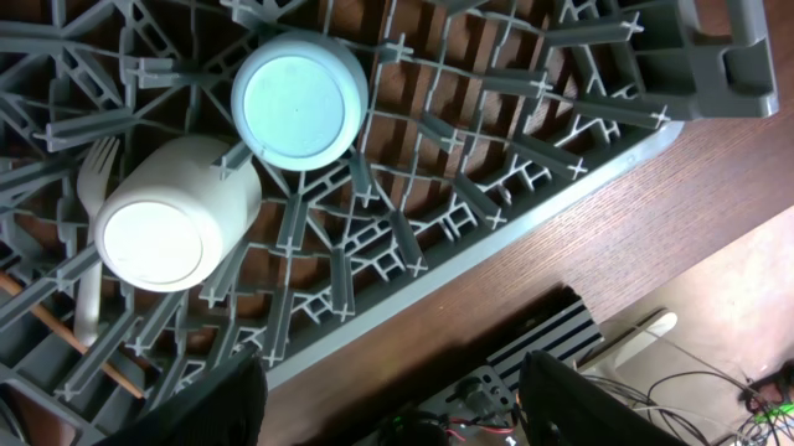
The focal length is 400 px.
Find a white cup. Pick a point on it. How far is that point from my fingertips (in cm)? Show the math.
Where the fingertips would meet: pixel (392, 370), depth ≈ 9.5 cm
White cup: pixel (178, 214), depth ≈ 18.8 cm
Ahead = object depth − fingertip depth = 18.8 − 9.5 = 9.3 cm
Right of the fingertips ≈ -10.1 cm
Down from the fingertips ≈ -3.8 cm
Total distance = √(ahead² + right² + down²) = √(9.3² + (-10.1)² + (-3.8)²) = 14.2 cm
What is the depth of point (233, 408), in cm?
7.7
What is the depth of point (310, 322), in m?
0.337
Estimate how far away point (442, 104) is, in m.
0.295
